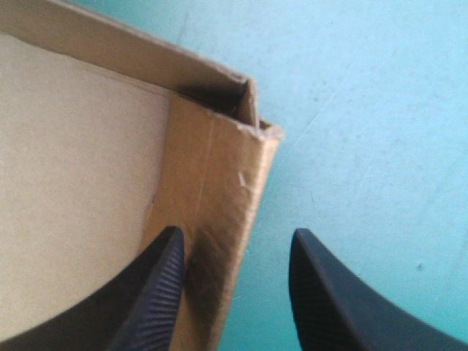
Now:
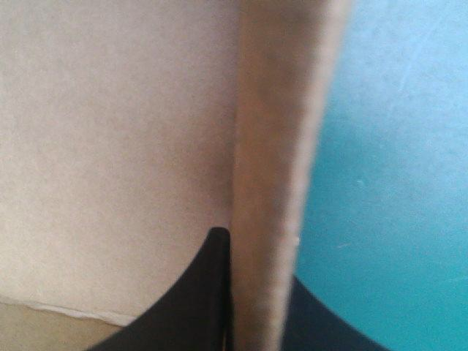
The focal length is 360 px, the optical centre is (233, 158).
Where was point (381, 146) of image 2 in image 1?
[260, 227]
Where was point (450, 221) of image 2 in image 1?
hidden
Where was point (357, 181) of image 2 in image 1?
[247, 250]
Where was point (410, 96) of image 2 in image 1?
[275, 197]
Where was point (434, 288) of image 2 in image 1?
hidden
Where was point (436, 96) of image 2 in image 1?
[290, 197]
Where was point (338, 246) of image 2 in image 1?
[236, 297]
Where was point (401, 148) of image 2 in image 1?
[272, 229]
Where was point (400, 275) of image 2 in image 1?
[278, 318]
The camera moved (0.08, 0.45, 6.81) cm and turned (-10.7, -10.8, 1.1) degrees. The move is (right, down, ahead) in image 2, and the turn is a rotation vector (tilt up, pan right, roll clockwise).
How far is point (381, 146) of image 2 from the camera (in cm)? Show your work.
Match in image 1: (260, 227)
Lens distortion: small
Without the rotation = (260, 227) rotated by (10.7, 10.8, -1.1) degrees = (330, 159)
Shift in x = 330 − 381 = -51 px
Pixels from centre = 330 − 233 = 97 px
Depth = (focal length × move right − pixels from centre × move ahead) ÷ shift = (360 × 0.08 − 97 × 6.81) ÷ (-51) = (28.8 − 660.57) ÷ (-51) = -631.77 ÷ (-51) = 12.4 cm
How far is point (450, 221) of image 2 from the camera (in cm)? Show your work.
Match in image 1: hidden, so can't triangulate
Estimated depth ≈ 13.4 cm
